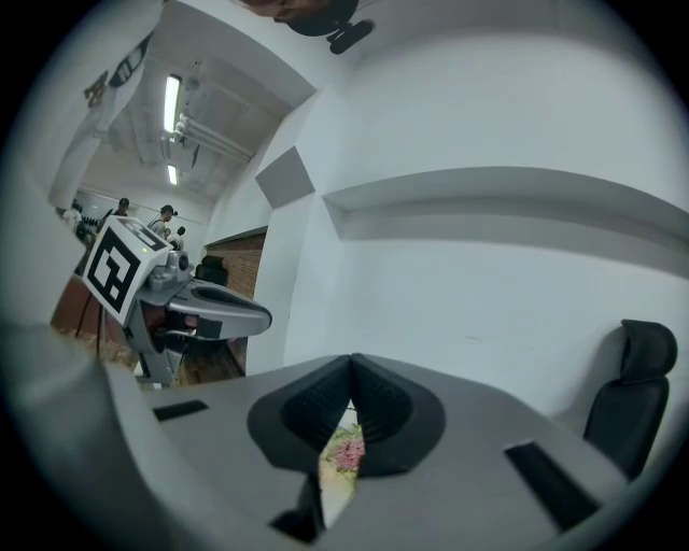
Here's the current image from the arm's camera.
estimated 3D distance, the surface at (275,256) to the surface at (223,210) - 3003 millimeters
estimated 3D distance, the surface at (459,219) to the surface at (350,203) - 443 millimeters
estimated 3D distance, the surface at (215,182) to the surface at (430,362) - 5359 millimeters
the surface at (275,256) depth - 750 millimeters
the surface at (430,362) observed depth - 442 millimeters
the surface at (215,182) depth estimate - 3164 millimeters
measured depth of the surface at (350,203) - 684 millimeters
